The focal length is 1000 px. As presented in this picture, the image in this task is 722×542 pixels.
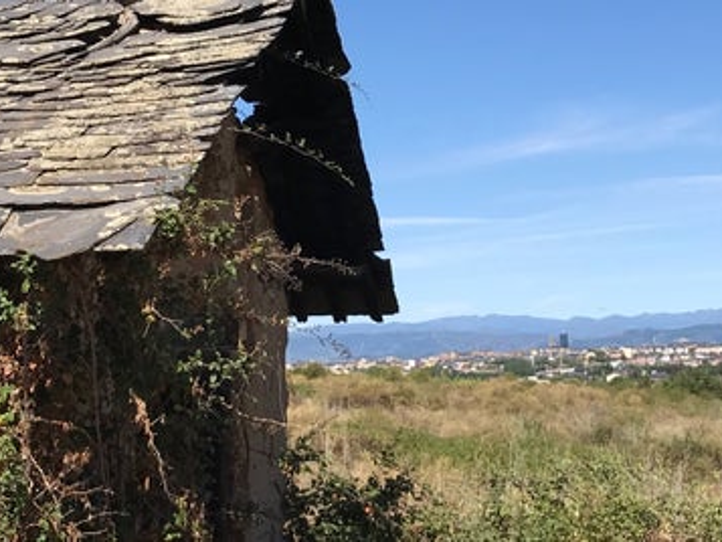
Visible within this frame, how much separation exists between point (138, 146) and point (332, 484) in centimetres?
350

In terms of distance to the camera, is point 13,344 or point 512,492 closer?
point 13,344

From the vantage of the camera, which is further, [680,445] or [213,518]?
[680,445]

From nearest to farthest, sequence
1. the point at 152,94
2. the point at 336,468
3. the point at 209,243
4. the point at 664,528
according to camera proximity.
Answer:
the point at 209,243 → the point at 152,94 → the point at 664,528 → the point at 336,468

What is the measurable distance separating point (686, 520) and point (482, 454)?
6.71 m

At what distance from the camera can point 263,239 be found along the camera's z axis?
473 centimetres

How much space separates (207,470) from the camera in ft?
20.1

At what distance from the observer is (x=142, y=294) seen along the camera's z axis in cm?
456

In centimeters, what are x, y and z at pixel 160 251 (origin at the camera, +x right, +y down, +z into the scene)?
(-88, -8, 435)

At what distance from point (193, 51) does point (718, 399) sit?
95.7 feet

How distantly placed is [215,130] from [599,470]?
6216mm

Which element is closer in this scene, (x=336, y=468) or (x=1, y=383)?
(x=1, y=383)

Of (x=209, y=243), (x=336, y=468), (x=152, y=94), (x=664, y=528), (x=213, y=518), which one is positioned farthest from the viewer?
(x=336, y=468)

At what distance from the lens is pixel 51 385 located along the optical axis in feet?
14.4

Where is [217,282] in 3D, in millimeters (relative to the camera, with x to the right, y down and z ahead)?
(-665, 52, 4608)

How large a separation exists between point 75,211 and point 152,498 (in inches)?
69.2

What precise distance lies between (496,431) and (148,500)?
16342 millimetres

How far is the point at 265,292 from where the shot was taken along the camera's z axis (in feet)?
25.9

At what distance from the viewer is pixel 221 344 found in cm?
580

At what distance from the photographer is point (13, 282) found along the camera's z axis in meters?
4.34

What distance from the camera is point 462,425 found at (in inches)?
887

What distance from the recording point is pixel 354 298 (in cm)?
931

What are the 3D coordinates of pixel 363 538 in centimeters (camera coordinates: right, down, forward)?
(1, 186, 693)
